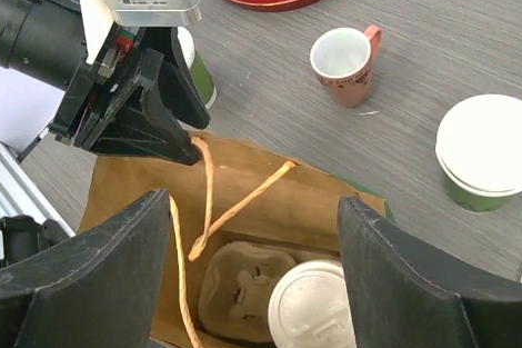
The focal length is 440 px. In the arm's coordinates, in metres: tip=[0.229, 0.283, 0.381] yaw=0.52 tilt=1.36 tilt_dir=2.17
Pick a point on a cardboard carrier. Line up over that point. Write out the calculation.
Cardboard carrier: pixel (241, 289)
Where the gripper would land: (368, 321)
Gap right in the picture ≈ -0.125 m
Gap up in the picture ≈ 0.030 m
Picture right, in the arm's axes = (cos(yaw), sin(yaw)) = (cos(0.52), sin(0.52)) = (0.868, 0.497)
Picture up, in the arm's axes = (-sin(yaw), cos(yaw)) = (-0.497, 0.868)
Move = gap right × picture right + gap up × picture up = -0.125 × (0.868, 0.497) + 0.030 × (-0.497, 0.868) = (-0.123, -0.036) m
Goal = tip + move = (0.229, 0.283) + (-0.123, -0.036) = (0.106, 0.247) m
Distance to move = √((-0.123)² + (-0.036)²) = 0.128 m
Lined up before the move (within 0.02 m)? 0.128 ≥ 0.02, so no
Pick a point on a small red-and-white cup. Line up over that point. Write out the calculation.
Small red-and-white cup: pixel (347, 67)
Where the gripper would land: (368, 321)
Gap right in the picture ≈ 0.011 m (measured parallel to the ground, though from here the point appears left of the landing spot)
Gap up in the picture ≈ 0.270 m
Picture right, in the arm's axes = (cos(yaw), sin(yaw)) = (cos(0.52), sin(0.52)) = (0.868, 0.497)
Picture up, in the arm's axes = (-sin(yaw), cos(yaw)) = (-0.497, 0.868)
Move = gap right × picture right + gap up × picture up = 0.011 × (0.868, 0.497) + 0.270 × (-0.497, 0.868) = (-0.125, 0.240) m
Goal = tip + move = (0.229, 0.283) + (-0.125, 0.240) = (0.104, 0.523) m
Distance to move = √((-0.125)² + 0.240²) = 0.271 m
Lined up before the move (within 0.02 m)? 0.271 ≥ 0.02, so no
